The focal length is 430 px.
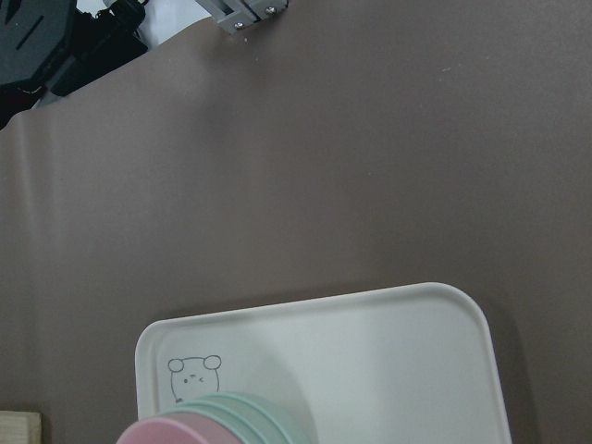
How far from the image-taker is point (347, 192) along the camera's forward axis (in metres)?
0.337

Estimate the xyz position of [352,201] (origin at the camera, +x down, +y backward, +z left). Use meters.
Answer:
(-0.015, -0.334, -0.044)

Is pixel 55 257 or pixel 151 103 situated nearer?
pixel 151 103

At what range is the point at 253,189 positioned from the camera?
0.376 meters

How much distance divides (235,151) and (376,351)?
0.210 m

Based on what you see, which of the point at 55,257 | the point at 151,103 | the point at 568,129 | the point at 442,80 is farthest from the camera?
the point at 55,257

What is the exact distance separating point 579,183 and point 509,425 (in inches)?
6.28

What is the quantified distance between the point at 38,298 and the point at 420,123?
0.455 metres

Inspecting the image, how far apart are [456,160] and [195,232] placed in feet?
0.772

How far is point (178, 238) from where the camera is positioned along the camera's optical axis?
1.340 feet

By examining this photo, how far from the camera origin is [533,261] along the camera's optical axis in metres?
0.275

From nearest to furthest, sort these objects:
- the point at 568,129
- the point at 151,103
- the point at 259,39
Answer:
the point at 568,129 → the point at 259,39 → the point at 151,103

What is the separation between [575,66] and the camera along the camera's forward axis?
0.908 ft

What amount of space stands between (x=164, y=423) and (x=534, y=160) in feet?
0.952

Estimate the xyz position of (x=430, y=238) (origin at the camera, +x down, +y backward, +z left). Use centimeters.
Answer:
(1.3, -30.5, -9.5)

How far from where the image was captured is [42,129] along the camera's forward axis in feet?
1.717

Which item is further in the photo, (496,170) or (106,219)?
(106,219)

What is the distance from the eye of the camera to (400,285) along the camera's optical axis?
311 mm

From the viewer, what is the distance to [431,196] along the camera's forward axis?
30.8cm

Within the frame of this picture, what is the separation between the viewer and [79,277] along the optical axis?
465mm

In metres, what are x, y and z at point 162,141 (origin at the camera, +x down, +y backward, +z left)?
(-0.080, -0.431, 0.136)

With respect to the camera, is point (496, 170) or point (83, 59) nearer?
point (496, 170)

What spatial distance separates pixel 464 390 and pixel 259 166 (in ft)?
0.772
